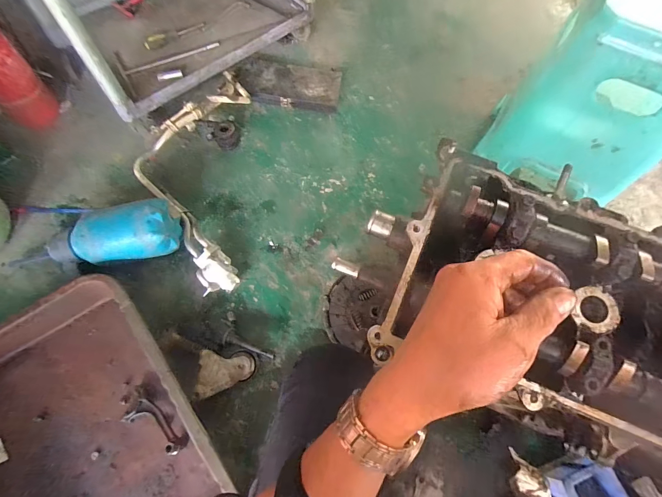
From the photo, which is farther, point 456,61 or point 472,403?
point 456,61

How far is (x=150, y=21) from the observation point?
3.139 feet

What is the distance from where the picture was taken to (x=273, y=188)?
92.7 cm

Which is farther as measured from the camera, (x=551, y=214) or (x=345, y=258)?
(x=345, y=258)

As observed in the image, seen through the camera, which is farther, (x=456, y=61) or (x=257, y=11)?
(x=456, y=61)

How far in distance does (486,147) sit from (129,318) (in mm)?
957

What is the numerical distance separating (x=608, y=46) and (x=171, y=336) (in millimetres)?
1037

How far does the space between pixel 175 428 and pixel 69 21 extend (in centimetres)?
82.3

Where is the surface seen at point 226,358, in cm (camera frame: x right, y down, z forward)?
(-22.3, 23.4, 71.5)

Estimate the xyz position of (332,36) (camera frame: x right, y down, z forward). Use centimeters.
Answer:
(0.6, -76.2, 120.7)

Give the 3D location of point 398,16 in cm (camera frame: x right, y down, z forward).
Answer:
(25.8, -89.0, 128.8)

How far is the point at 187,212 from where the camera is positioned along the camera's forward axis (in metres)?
0.86

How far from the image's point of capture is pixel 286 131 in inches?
39.93

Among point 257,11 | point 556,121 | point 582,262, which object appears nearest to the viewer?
point 582,262

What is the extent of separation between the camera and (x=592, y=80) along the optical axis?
66.8 centimetres

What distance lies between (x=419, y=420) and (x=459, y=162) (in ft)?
0.80

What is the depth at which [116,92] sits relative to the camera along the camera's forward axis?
799 mm

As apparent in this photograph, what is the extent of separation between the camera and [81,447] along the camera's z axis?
0.75 m

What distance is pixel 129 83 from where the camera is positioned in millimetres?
857

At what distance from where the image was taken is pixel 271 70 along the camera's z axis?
1008 mm

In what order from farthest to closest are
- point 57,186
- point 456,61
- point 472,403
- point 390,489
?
1. point 456,61
2. point 57,186
3. point 390,489
4. point 472,403

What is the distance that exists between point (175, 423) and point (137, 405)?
9.0 cm

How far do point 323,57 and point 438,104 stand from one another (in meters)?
0.44
